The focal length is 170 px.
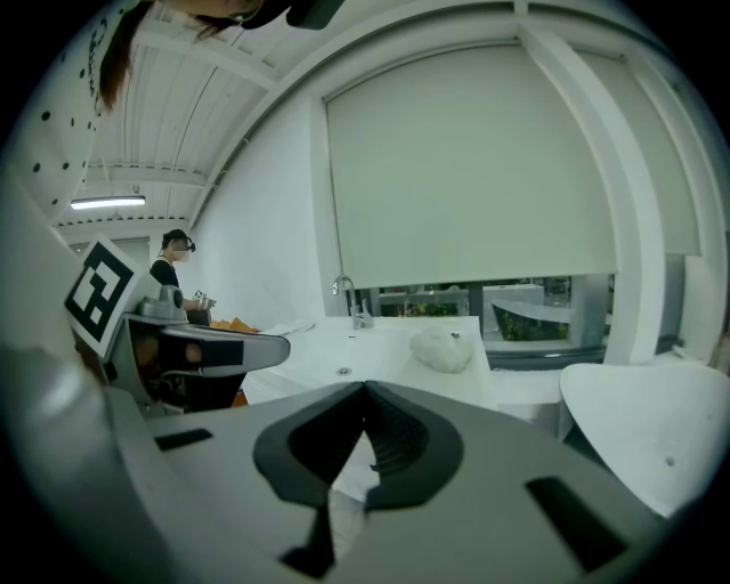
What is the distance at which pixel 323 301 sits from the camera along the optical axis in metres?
0.954

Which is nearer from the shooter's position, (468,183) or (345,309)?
(468,183)

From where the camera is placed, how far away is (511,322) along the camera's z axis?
3.921 feet

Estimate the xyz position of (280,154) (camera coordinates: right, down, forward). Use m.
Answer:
(-0.664, -1.035, 1.000)

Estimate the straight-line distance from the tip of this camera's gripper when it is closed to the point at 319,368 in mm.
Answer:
609

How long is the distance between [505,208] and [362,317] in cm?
83.6

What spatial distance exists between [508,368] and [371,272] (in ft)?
3.240

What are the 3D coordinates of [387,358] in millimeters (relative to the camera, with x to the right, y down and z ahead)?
(60, 213, 528)

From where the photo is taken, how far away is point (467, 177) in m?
0.669

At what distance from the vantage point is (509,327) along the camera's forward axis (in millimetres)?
1208

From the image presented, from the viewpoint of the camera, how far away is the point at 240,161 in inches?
52.67

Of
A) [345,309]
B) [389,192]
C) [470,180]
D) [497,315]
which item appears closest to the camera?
[470,180]

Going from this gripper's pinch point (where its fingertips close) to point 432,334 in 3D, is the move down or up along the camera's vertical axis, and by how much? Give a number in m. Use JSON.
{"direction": "down", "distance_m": 0.066}

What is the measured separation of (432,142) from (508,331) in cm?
150.2

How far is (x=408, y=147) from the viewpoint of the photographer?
0.764m

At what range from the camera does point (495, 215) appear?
0.643m

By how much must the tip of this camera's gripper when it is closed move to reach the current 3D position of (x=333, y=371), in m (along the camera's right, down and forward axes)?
(-0.123, 0.240, 0.493)

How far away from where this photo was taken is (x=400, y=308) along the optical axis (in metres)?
1.539

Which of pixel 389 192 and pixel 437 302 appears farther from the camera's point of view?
pixel 437 302

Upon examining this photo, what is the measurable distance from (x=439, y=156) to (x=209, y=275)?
314.2 cm

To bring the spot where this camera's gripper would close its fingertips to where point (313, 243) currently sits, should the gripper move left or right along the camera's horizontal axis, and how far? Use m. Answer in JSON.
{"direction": "left", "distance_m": 0.308}

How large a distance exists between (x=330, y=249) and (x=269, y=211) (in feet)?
1.975

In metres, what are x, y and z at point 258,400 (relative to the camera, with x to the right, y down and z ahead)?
(-0.491, 0.484, 0.613)

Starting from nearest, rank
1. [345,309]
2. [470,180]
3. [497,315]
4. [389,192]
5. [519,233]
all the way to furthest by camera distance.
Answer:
[519,233] → [470,180] → [389,192] → [345,309] → [497,315]

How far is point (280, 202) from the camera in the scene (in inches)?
40.69

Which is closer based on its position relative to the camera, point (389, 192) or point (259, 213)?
point (389, 192)

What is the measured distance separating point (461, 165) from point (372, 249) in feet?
2.100
